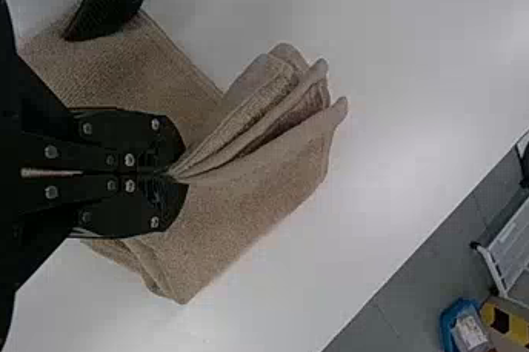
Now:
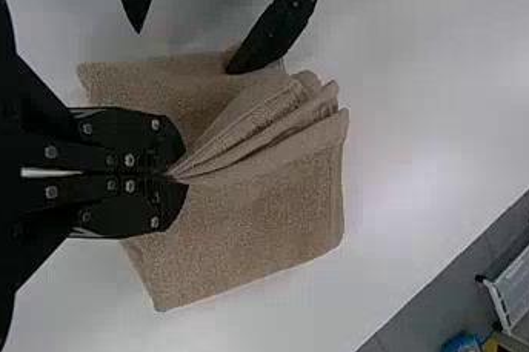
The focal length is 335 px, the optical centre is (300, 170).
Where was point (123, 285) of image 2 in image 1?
[92, 275]
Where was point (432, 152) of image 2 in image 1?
[413, 114]
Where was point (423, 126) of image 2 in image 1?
[401, 86]
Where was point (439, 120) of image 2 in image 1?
[417, 79]
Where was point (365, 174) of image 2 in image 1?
[343, 140]
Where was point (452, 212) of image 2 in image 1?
[438, 175]
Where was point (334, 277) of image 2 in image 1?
[320, 250]
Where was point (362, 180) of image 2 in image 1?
[340, 147]
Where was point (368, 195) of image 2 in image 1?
[348, 163]
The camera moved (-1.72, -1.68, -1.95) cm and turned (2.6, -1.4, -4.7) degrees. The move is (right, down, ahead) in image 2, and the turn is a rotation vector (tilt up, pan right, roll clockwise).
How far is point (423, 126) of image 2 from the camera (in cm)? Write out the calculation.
In image 1: (401, 86)
Lens distortion: small
Without the rotation = (401, 86) rotated by (-2.6, 1.4, 4.7) degrees = (415, 110)
Parallax in y = 110 − 126 = -16 px
Pixels from centre = 110 − 170 = -60 px
Depth = (focal length × move down − pixels from centre × move ahead) / parallax = (335 × (-1.68) − (-60) × (-1.95)) / (-16) = (-562.8 − 117) / (-16) = -679.8 / (-16) = 42.5 cm
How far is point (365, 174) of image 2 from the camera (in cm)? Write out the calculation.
In image 1: (343, 140)
Lens distortion: small
Without the rotation = (343, 140) rotated by (-2.6, 1.4, 4.7) degrees = (353, 159)
Parallax in y = 159 − 174 = -15 px
Pixels from centre = 159 − 170 = -11 px
Depth = (focal length × move down − pixels from centre × move ahead) / parallax = (335 × (-1.68) − (-11) × (-1.95)) / (-15) = (-562.8 − 21.45) / (-15) = -584.25 / (-15) = 39.0 cm
